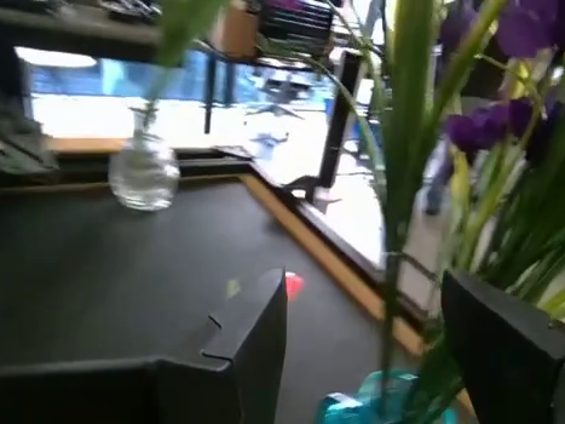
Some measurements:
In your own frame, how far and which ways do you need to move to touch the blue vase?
0.7 cm left, 11.2 cm down, 5.7 cm forward
